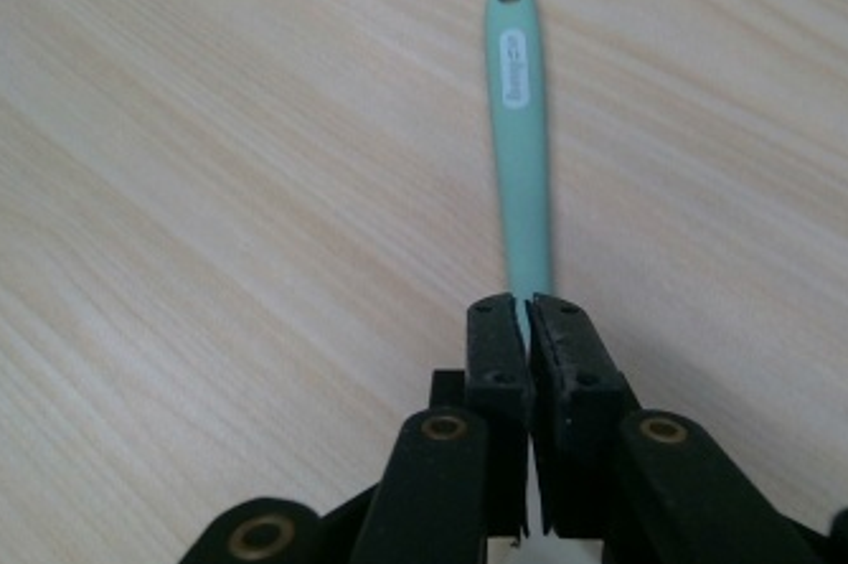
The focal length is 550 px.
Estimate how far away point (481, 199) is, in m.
0.150
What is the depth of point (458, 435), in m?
0.069
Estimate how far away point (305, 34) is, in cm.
16.6
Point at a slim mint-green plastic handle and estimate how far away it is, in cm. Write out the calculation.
Location: (514, 36)
Endpoints: (495, 149), (546, 145)
Size in the image = sqrt((546 - 495)**2 + (149 - 145)**2) = 51 px
Physical size ~ 1.4 cm
Depth = focal length * physical size / size in the image = 550 * 1.4 / 51 = 15.1 cm
